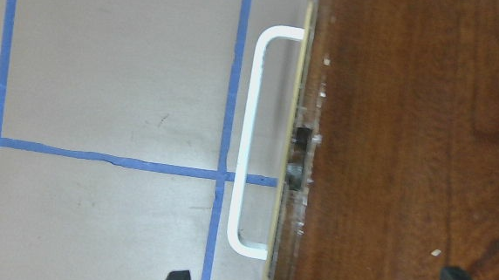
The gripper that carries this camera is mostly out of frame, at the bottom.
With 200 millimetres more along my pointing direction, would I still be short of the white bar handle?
no
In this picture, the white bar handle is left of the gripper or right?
left
